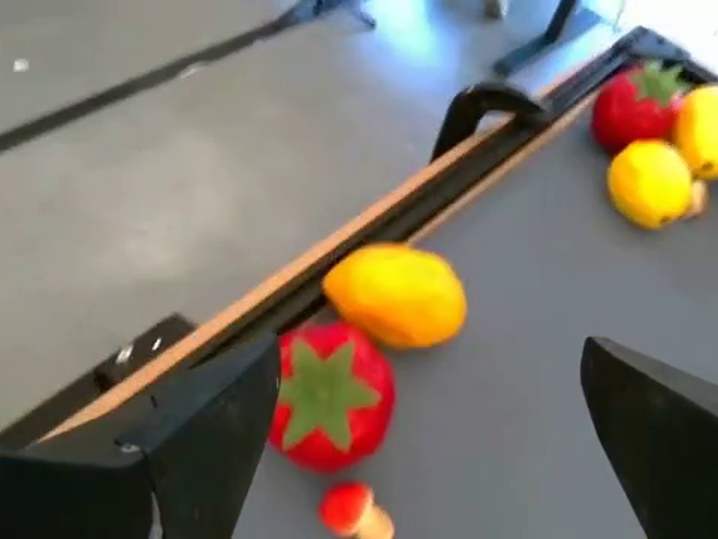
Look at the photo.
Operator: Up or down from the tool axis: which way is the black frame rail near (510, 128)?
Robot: Move up.
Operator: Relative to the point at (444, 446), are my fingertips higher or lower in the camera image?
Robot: The fingertips are higher in the camera image.
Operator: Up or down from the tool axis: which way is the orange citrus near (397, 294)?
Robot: The gripper should go down.
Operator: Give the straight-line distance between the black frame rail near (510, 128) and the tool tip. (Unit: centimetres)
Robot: Close to 32.8cm.
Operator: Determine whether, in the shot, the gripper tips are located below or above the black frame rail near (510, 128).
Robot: The gripper tips appear below the black frame rail near (510, 128) in the shot.
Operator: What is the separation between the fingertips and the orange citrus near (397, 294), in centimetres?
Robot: The gap is 14.7cm.
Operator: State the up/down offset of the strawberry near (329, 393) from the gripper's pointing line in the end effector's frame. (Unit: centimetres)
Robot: Move 6.5cm down.
